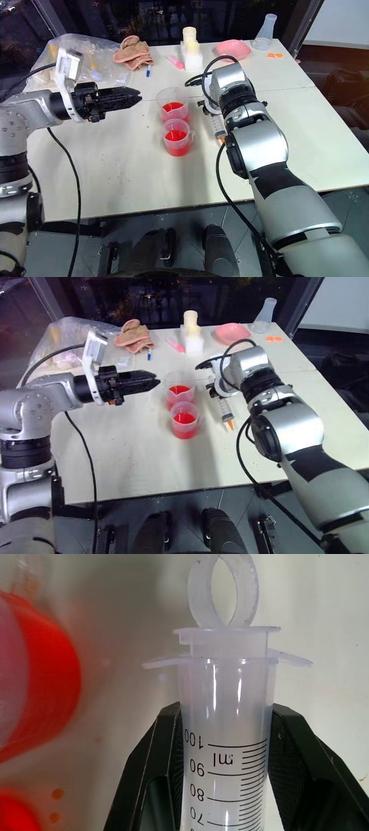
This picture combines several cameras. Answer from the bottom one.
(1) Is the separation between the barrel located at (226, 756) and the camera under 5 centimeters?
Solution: no
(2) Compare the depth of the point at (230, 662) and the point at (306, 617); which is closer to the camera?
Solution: The closer one is the point at (230, 662).
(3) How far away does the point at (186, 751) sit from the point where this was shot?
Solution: The camera is 8.5 centimeters from the point at (186, 751).
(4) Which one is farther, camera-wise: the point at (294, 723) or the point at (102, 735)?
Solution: The more distant is the point at (102, 735).
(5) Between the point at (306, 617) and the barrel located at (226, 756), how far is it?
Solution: Approximately 11.6 centimeters.
